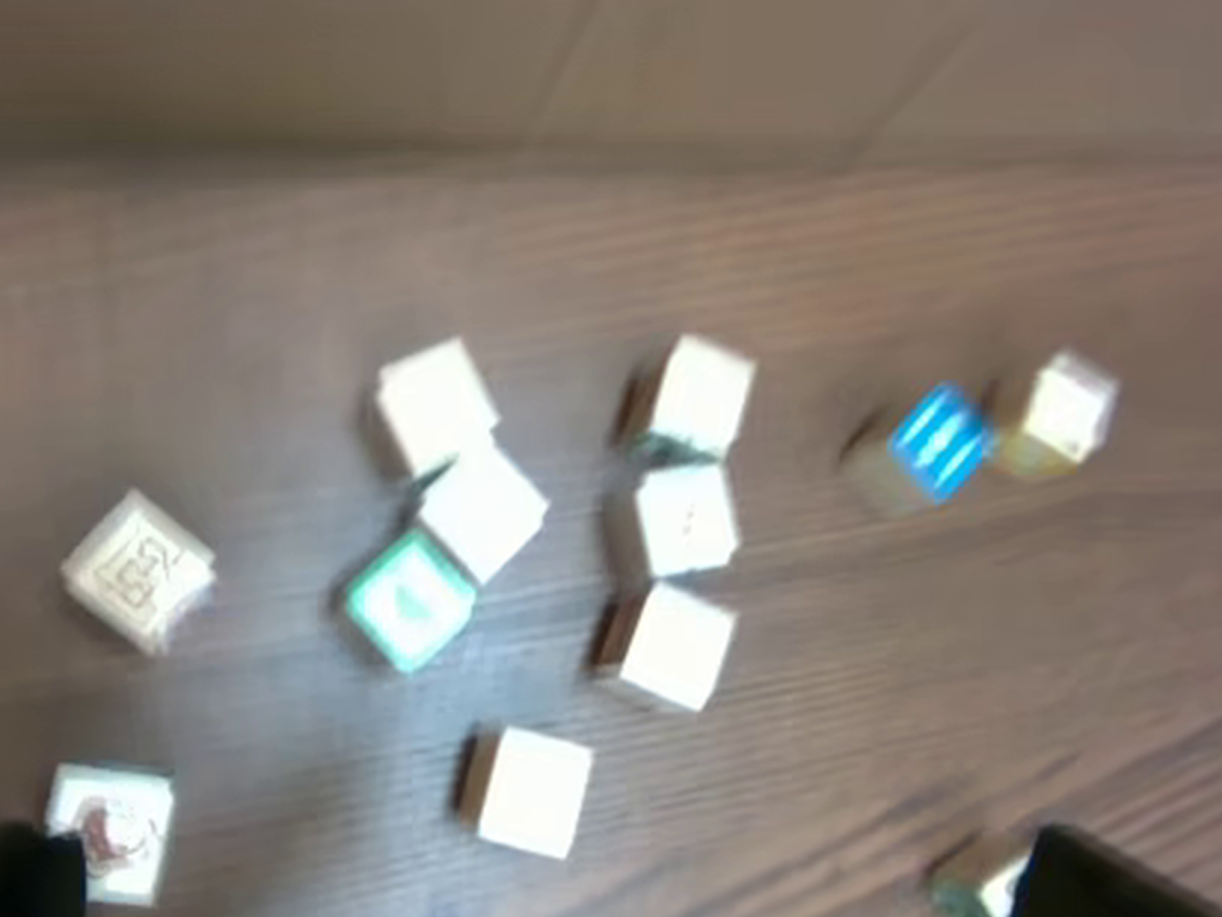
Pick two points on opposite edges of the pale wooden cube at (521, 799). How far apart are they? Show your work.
Real size: about 3.4 cm
Endpoints: (510, 846), (538, 734)
Size in pixels = sqrt((538 - 510)^2 + (846 - 734)^2) = 115 px
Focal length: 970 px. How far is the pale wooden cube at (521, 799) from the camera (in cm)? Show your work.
Depth = focal length * real size / size in pixels = 970 * 3.4 / 115 = 28.7 cm
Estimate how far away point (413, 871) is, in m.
0.308
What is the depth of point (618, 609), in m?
0.334
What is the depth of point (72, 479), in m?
0.302
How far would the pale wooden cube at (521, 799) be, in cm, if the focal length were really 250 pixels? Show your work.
Depth = focal length * real size / size in pixels = 250 * 3.4 / 115 = 7.4 cm
